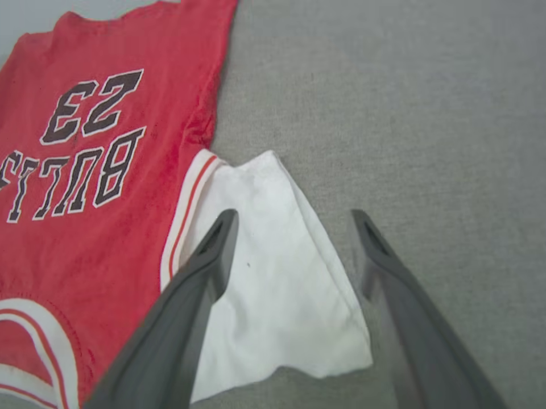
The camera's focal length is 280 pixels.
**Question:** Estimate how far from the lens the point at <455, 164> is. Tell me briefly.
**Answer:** I'd say 0.165 meters.

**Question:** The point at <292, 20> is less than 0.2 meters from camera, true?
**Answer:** no

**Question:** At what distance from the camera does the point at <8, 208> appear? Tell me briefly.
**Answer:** I'd say 0.242 meters.

